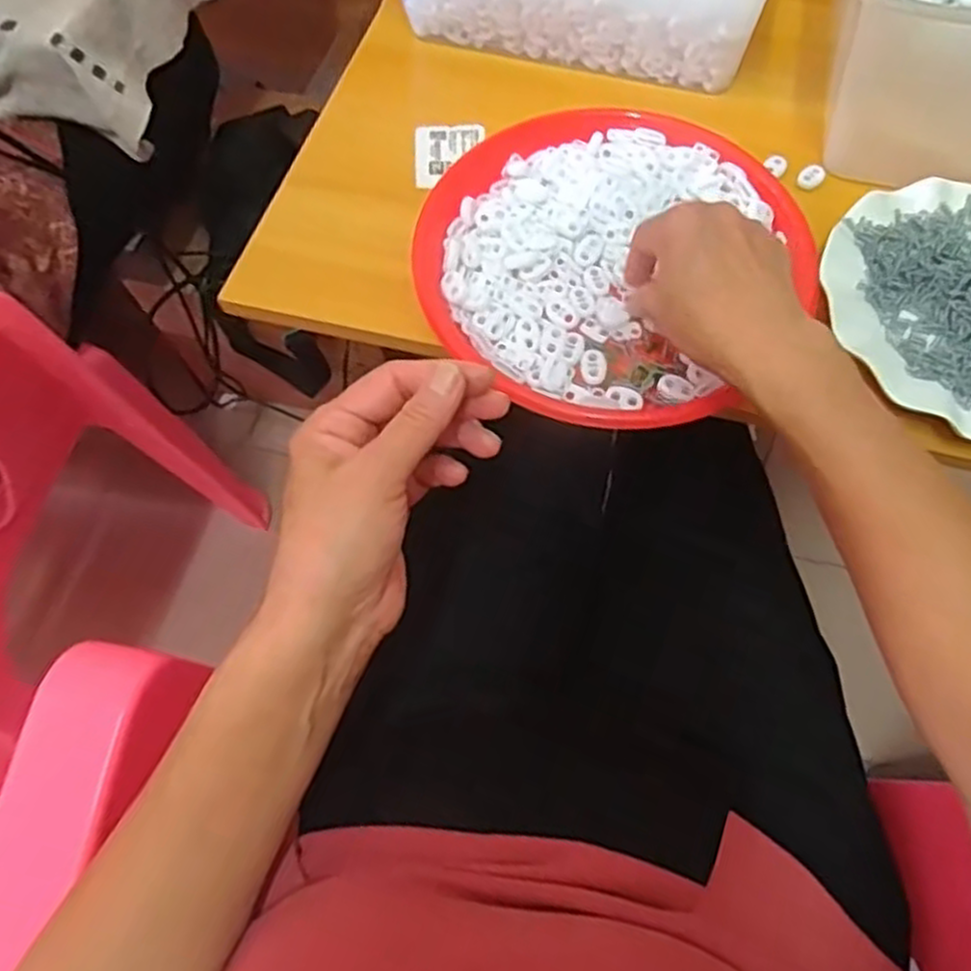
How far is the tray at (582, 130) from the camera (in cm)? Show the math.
Edges: (410, 267), (819, 267)
Actual size ≈ 25.5 cm
Size in pixels = 819 - 410 = 409 px
Focal length ≈ 770 px
Distance = focal length × actual size / size in pixels = 770 × 25.5 / 409 = 48.0 cm
